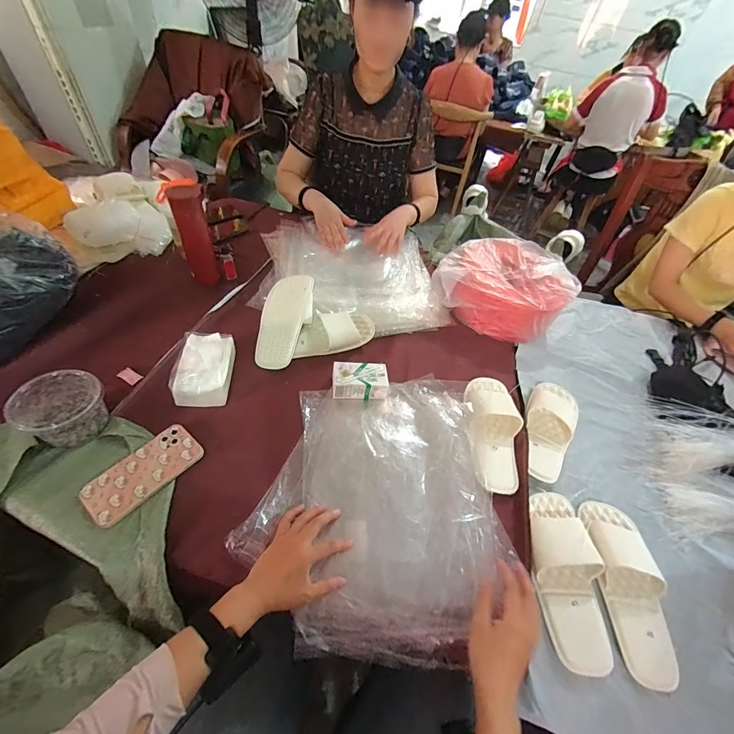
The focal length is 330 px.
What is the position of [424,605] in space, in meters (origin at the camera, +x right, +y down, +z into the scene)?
(0.080, 0.329, 0.462)

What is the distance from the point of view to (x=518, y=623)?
0.392m

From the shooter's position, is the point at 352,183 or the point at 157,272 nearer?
the point at 157,272

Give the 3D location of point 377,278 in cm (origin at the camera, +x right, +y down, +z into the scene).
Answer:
(2.9, -23.6, 89.4)

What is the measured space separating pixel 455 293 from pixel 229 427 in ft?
1.883

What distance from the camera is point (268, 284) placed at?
84.0cm

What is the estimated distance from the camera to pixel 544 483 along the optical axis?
1.993 feet

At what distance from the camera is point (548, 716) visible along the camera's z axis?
1.391 feet

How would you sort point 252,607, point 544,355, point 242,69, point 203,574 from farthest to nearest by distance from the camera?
point 242,69 > point 544,355 > point 203,574 > point 252,607

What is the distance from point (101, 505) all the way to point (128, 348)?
343mm

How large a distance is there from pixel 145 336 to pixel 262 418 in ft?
1.171

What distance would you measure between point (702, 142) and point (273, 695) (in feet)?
9.648

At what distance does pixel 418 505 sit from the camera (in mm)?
543

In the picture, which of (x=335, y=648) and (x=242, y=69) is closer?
(x=335, y=648)

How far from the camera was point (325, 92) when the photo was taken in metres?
0.926

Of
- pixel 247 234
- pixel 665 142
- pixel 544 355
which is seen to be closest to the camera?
pixel 544 355

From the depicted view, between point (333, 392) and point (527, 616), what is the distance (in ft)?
1.440

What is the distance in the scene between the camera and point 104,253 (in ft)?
2.698

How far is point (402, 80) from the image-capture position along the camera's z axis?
922 mm

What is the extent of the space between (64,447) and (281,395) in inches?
13.23

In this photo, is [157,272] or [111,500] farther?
[157,272]

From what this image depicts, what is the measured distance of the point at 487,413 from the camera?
628 mm

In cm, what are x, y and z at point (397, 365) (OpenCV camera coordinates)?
(6.7, -0.2, 74.0)
